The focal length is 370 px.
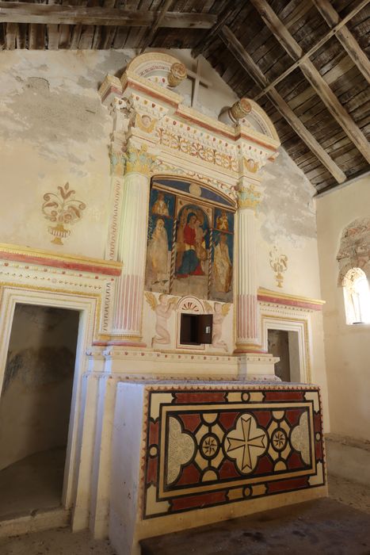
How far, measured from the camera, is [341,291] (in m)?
6.55

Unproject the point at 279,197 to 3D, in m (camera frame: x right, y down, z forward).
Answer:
(1.76, -1.49, 6.84)

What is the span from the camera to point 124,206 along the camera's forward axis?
4.90m

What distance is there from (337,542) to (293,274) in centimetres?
438

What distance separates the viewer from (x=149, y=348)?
459 centimetres

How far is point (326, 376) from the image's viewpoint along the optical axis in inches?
258

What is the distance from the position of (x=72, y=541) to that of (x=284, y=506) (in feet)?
6.88

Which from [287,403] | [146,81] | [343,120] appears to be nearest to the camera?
[287,403]

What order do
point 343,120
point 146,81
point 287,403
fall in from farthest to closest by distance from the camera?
point 343,120, point 146,81, point 287,403

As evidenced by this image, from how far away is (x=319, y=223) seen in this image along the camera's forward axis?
7.17 m

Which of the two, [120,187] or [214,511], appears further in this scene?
[120,187]

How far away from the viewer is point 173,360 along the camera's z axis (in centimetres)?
473

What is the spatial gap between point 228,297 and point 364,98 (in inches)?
147

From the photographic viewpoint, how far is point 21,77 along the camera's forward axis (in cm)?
468

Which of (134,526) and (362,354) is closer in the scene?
(134,526)

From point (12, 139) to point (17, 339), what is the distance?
300 cm

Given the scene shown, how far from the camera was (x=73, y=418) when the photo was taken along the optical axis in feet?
13.7

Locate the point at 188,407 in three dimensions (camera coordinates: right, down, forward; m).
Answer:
(0.04, 1.22, 3.41)

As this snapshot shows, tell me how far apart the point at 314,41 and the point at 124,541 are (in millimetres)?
6615

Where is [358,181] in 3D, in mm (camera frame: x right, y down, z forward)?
(3092, -1701, 6512)

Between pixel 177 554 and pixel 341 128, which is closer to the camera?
pixel 177 554

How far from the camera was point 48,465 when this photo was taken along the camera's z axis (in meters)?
5.20

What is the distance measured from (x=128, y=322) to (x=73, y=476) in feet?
5.81
